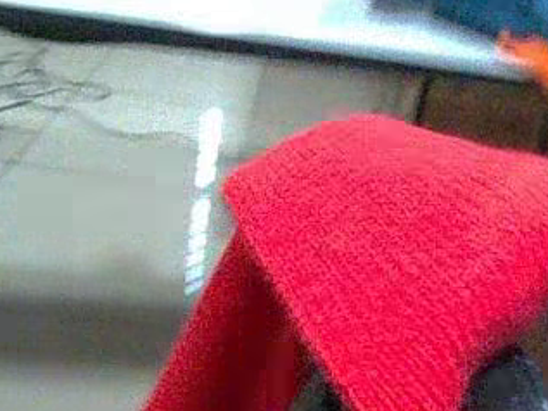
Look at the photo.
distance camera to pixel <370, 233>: 0.077 m.
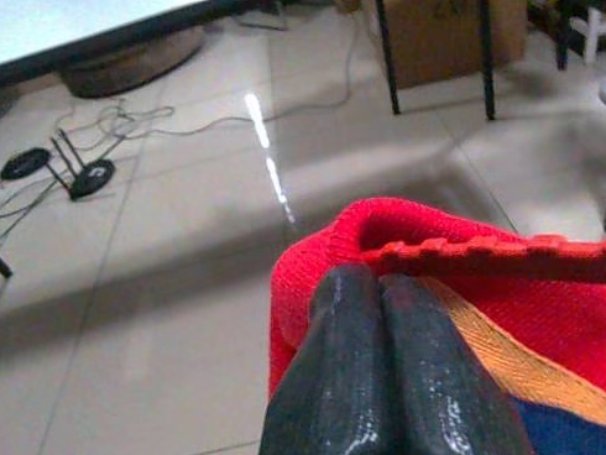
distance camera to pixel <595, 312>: 0.102 m.
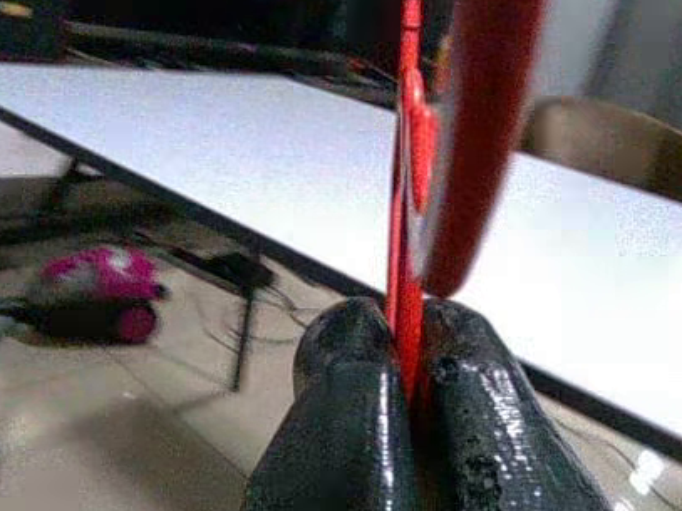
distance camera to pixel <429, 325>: 0.085 m.
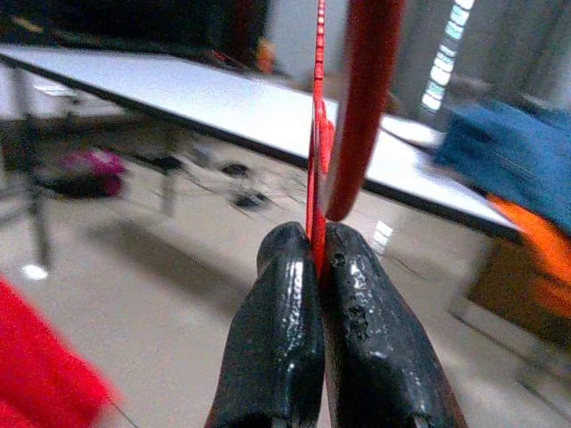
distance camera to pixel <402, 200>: 0.499 m.
